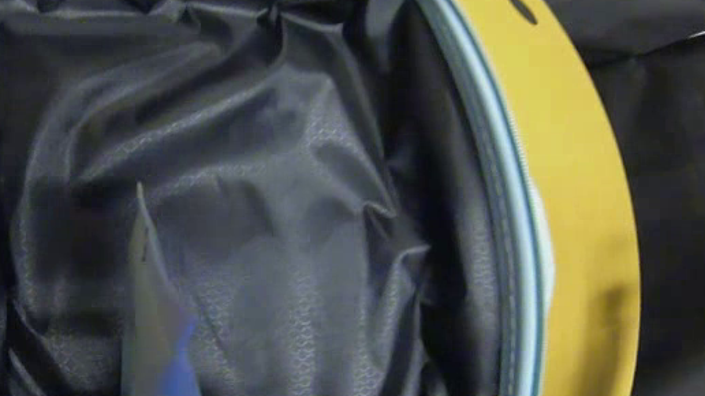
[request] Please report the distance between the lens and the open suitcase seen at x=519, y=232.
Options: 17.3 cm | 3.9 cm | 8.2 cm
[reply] 17.3 cm
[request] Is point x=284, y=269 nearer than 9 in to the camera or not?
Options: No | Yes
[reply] Yes
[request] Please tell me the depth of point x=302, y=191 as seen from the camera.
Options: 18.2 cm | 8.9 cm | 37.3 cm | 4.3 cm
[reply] 18.2 cm
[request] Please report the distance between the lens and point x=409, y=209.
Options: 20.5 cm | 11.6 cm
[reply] 20.5 cm
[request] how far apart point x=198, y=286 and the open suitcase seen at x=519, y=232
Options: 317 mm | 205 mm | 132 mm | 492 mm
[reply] 132 mm
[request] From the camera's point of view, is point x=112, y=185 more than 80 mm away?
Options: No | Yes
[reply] Yes
